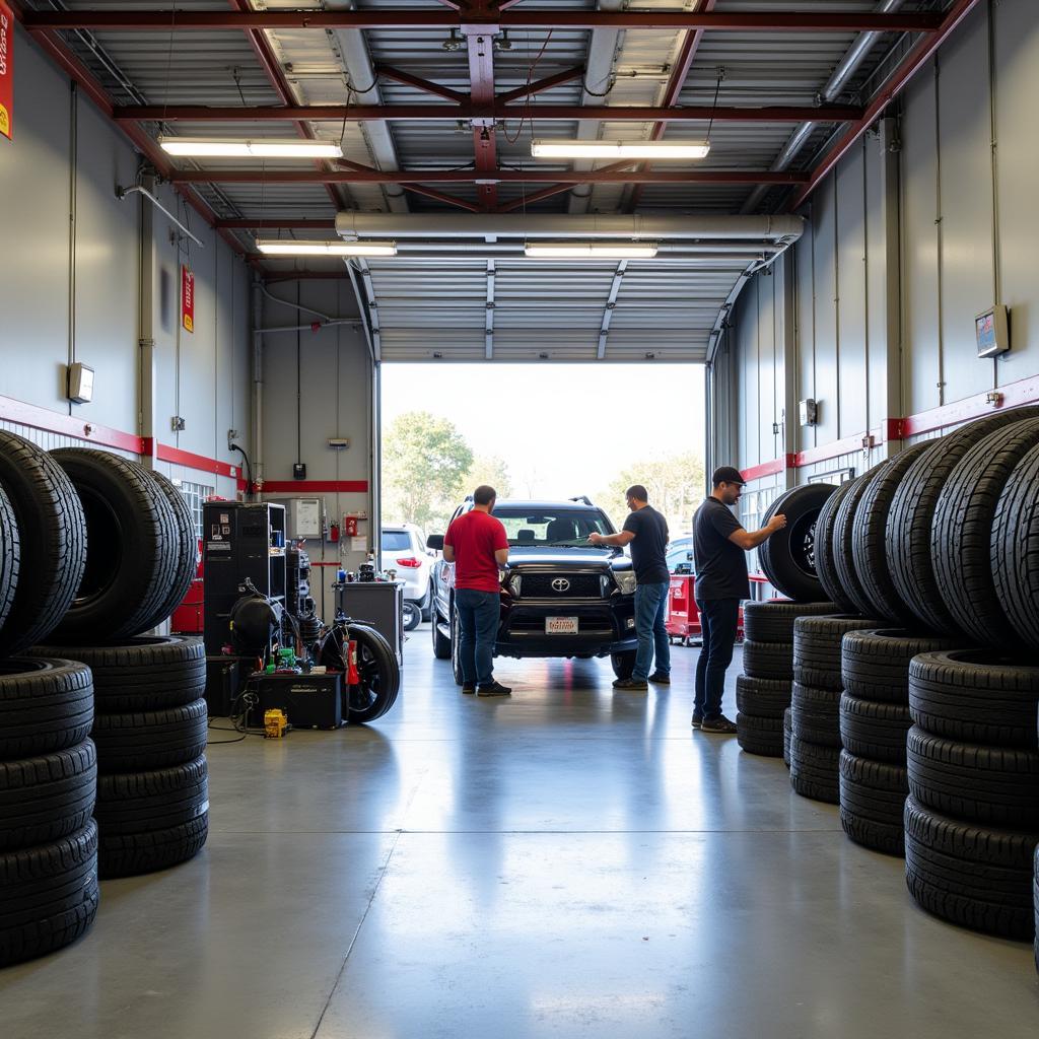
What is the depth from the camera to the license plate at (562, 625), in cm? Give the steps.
Edges: (545, 625), (578, 625)
Physical size across the view ≈ 27.9 cm
Apparent size = 578 - 545 = 33 px
Focal length ≈ 1010 px
Distance from the camera = focal length × physical size / apparent size = 1010 × 27.9 / 33 = 853.9 cm
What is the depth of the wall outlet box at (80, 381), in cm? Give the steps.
Edges: (81, 363), (78, 404)
Physical size across the view ≈ 38.7 cm
Apparent size = √((81 - 78)² + (404 - 363)²) = 41 px
Distance from the camera = focal length × physical size / apparent size = 1010 × 38.7 / 41 = 953.3 cm
